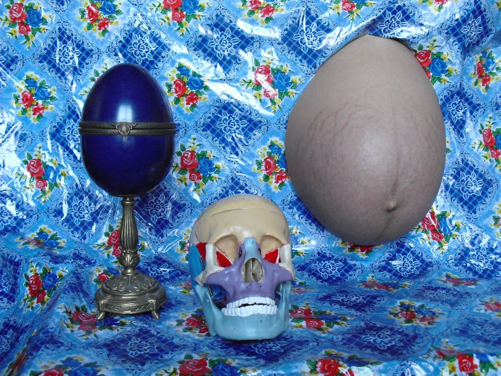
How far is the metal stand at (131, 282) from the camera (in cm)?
71.8
